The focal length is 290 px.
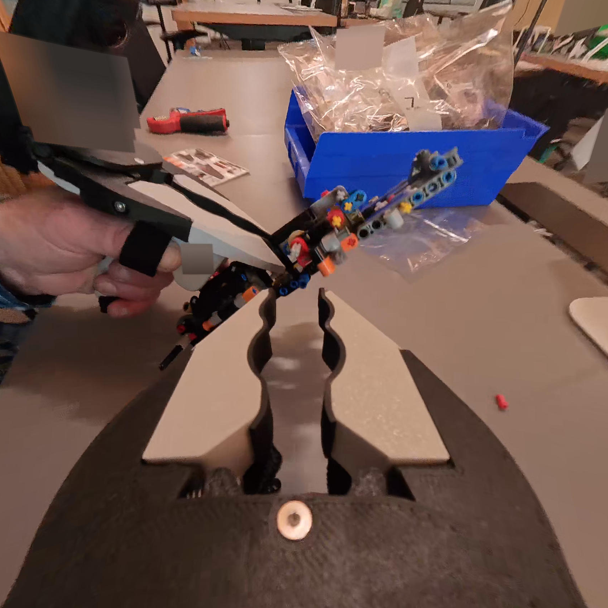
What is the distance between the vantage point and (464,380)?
235 mm

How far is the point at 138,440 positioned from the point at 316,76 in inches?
18.63

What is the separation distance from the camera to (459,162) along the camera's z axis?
0.154m

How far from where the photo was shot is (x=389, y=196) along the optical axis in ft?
0.554

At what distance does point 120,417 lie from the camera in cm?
6.9

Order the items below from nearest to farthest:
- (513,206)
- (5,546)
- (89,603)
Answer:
1. (89,603)
2. (5,546)
3. (513,206)

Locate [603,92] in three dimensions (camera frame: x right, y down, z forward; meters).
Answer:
(1.561, -1.093, 1.613)

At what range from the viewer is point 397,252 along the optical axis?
34.7cm

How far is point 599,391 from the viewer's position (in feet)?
0.765

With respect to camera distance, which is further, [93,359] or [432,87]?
[432,87]

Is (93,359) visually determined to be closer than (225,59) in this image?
Yes

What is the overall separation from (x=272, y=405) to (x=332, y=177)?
28.3 cm

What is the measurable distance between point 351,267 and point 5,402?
0.322m

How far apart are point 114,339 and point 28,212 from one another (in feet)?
0.370

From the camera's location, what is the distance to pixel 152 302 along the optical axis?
0.772ft

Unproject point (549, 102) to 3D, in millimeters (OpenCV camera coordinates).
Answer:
(1484, -1200, 1856)

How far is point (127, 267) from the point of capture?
0.200 m

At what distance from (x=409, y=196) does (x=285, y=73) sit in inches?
46.99

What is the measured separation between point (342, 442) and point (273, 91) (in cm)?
104.2

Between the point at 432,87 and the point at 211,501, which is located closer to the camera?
the point at 211,501

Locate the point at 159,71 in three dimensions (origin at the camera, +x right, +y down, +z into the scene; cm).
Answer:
(-48.7, -77.5, 101.3)

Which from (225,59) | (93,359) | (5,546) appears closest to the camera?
(5,546)

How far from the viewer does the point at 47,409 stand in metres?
0.203
